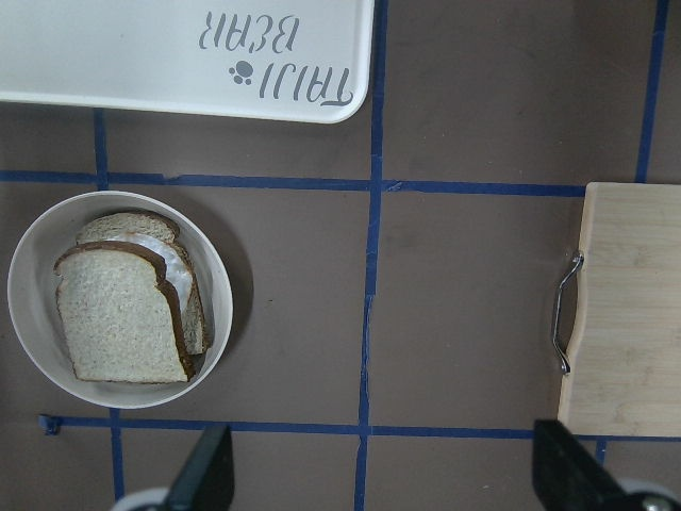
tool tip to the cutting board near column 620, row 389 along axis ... 294 mm
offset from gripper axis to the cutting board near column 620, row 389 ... 248 mm right, 100 mm down
